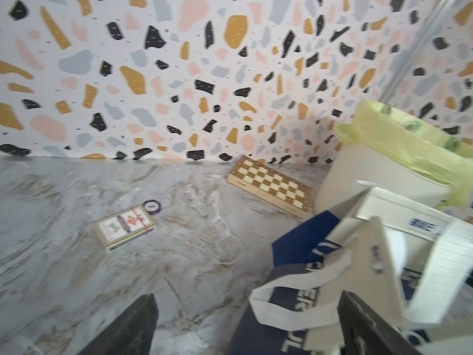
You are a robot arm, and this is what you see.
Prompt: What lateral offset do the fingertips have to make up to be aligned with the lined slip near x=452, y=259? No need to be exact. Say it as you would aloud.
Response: right nine inches

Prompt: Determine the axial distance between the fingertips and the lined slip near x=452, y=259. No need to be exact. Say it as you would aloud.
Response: five inches

